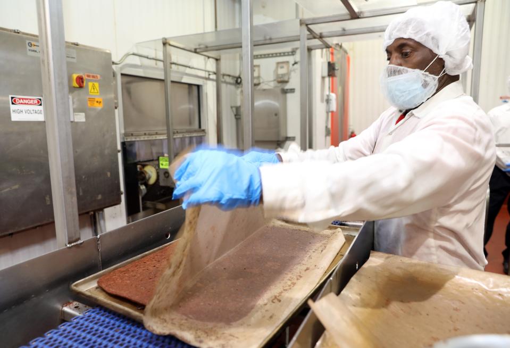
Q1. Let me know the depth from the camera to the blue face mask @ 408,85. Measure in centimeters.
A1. ~127 cm.

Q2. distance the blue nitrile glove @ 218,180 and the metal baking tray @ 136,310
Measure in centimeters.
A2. ~36 cm.

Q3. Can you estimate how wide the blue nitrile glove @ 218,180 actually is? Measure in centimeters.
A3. ~11 cm.

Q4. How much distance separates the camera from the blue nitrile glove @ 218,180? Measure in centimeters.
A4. ~85 cm.

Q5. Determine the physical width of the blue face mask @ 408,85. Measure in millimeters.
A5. ~167 mm.

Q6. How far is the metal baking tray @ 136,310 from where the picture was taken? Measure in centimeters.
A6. ~95 cm.

